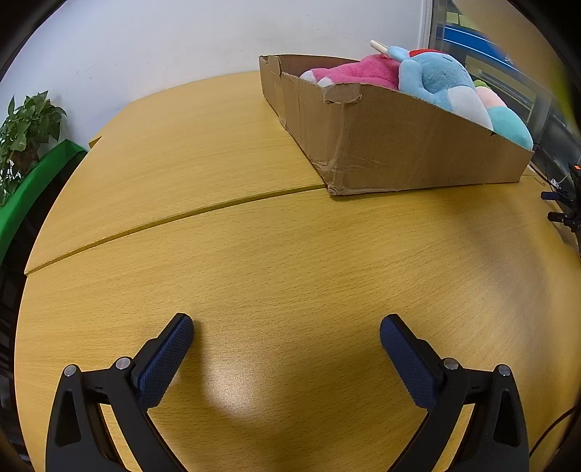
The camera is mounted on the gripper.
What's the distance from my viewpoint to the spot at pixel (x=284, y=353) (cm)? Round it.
approx. 11 centimeters
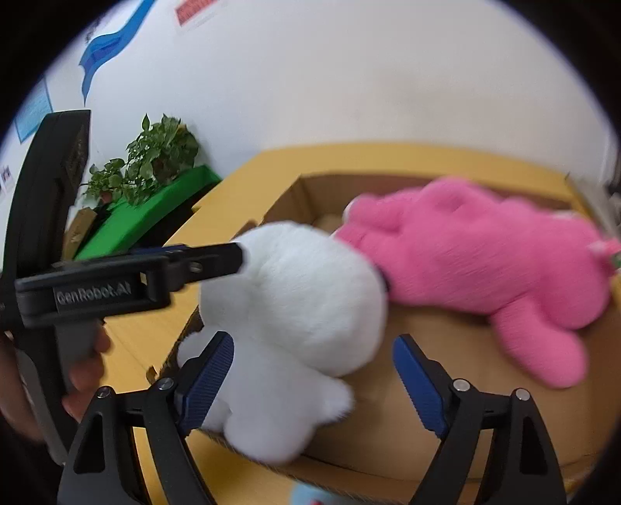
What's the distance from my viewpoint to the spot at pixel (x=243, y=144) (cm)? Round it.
approx. 85 centimeters
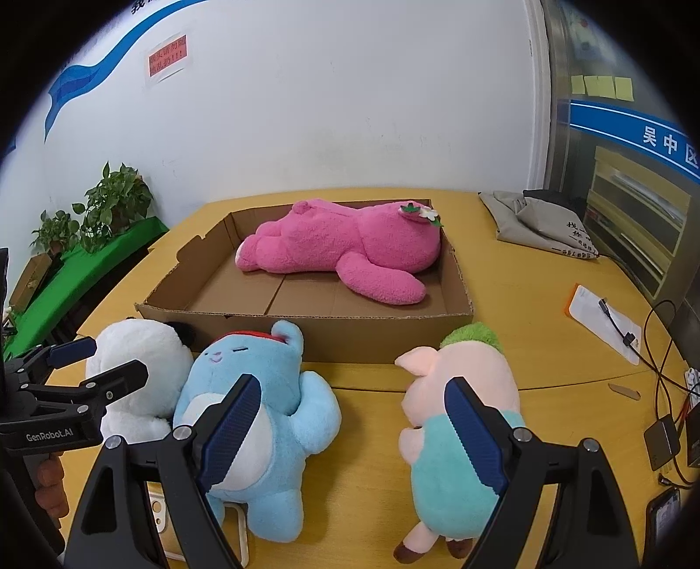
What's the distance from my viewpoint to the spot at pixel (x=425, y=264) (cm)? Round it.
approx. 40 centimeters
